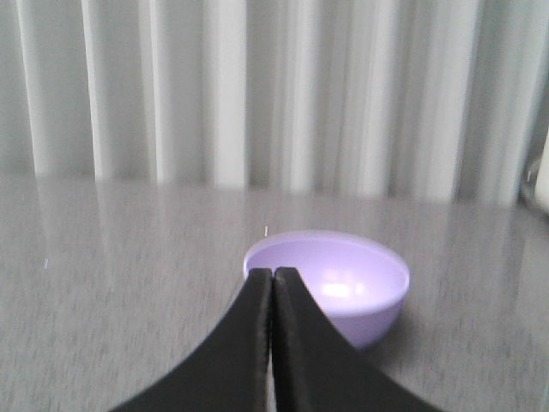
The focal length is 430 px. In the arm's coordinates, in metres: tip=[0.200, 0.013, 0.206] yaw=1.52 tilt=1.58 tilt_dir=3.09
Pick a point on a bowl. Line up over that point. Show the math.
Bowl: at (357, 279)
Going straight down, the gripper lands: below the picture
Error right in the picture ≈ 0.083 m
Error up in the picture ≈ 0.233 m
Picture right, in the arm's axes = (cos(yaw), sin(yaw)) = (cos(1.52), sin(1.52)) = (0.051, 0.999)
Picture up, in the arm's axes = (-sin(yaw), cos(yaw)) = (-0.999, 0.051)
Move = error right × picture right + error up × picture up = 0.083 × (0.051, 0.999) + 0.233 × (-0.999, 0.051) = (-0.229, 0.095) m
Target = tip + move = (0.200, 0.013) + (-0.229, 0.095) = (-0.029, 0.108) m
Distance to move = √((-0.229)² + 0.095²) = 0.248 m
Lined up already (within 0.02 m)? 0.248 ≥ 0.02, so no
